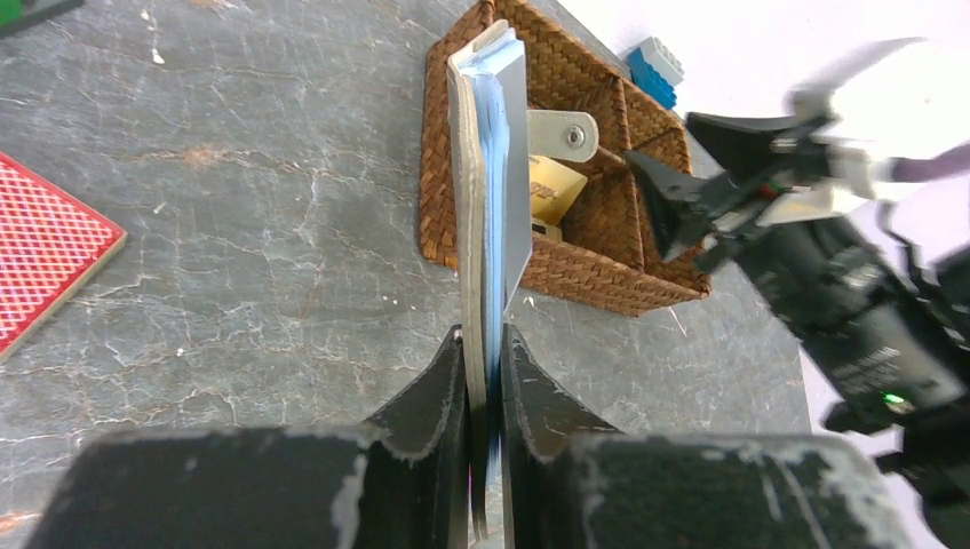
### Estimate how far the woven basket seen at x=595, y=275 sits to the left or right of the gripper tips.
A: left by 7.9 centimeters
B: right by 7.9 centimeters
B

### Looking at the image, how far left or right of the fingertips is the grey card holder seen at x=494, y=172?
right by 0.2 centimeters

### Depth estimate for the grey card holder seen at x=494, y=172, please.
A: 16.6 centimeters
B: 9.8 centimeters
B

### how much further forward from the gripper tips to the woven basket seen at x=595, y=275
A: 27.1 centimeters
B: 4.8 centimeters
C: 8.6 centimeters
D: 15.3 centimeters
D

